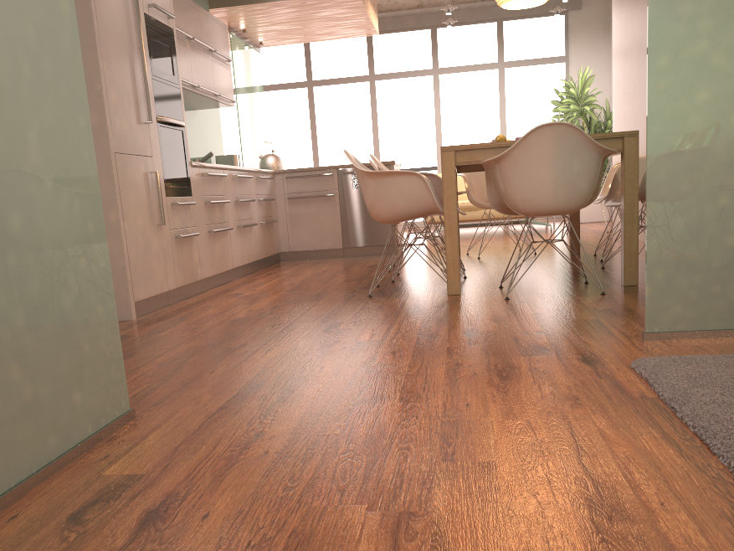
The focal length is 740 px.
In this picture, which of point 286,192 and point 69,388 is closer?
point 69,388

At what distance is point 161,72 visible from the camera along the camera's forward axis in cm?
475

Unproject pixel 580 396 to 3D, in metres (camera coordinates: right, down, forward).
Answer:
(0.58, 0.33, 2.00)

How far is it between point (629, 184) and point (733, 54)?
1.50 meters

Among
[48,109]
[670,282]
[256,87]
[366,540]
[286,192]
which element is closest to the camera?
[366,540]

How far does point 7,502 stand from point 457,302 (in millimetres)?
2708

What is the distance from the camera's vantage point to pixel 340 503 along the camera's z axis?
1.38m

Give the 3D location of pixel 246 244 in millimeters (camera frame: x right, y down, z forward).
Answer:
(-1026, -263, 6322)

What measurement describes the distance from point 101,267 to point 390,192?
2465 mm

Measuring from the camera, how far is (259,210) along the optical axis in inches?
268

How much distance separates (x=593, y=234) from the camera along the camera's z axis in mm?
8119

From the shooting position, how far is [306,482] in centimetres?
150

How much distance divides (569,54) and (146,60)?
347 inches

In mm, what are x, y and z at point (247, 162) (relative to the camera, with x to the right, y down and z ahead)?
(-1464, -1376, 9181)

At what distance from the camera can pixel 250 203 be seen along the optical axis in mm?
6533

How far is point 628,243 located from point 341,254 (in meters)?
3.80

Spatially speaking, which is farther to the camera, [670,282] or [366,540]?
[670,282]

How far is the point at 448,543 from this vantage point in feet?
3.90

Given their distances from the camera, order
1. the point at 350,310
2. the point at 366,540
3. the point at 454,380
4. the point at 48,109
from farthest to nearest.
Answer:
the point at 350,310 > the point at 454,380 > the point at 48,109 > the point at 366,540

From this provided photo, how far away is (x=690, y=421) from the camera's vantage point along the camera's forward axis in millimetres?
1697

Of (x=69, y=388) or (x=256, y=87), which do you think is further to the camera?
(x=256, y=87)

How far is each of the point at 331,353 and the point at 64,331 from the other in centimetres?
120

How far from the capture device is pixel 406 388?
2201 millimetres
